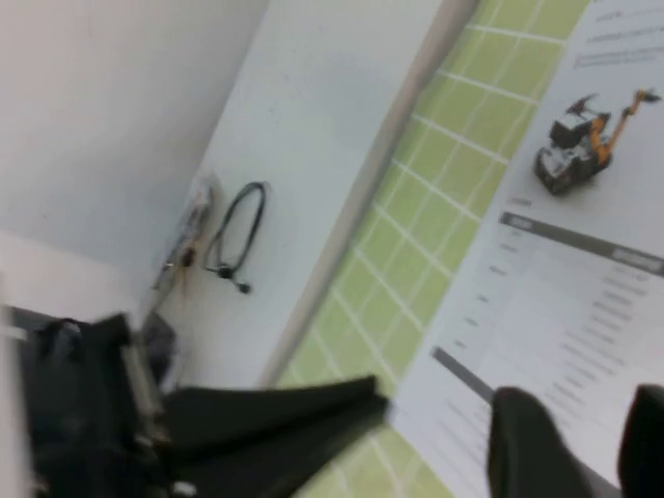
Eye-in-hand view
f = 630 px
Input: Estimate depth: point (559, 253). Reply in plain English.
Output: Point (559, 253) sits about 0.327 meters away.
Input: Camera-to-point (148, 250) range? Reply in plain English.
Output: Maybe 1.149 meters.
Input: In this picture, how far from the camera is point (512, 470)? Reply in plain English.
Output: Estimated at 0.087 meters.
